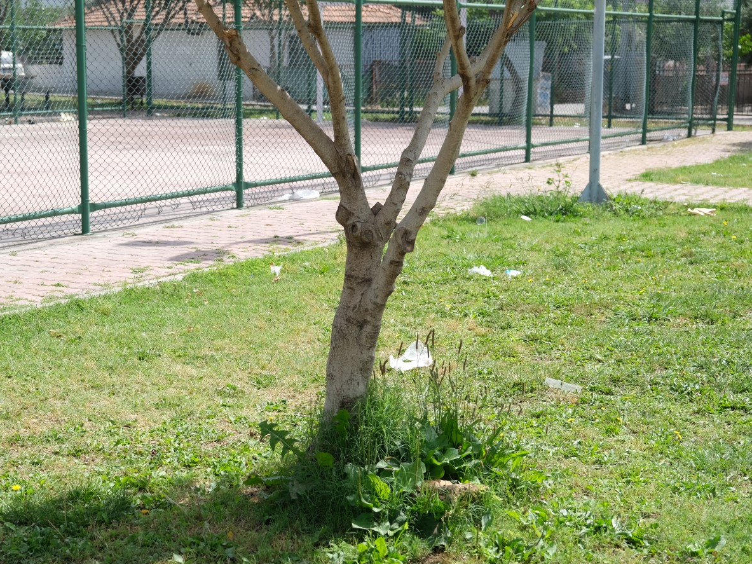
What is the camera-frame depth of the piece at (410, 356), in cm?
573.2
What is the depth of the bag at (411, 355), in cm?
573.2
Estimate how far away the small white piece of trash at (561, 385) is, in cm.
533.5
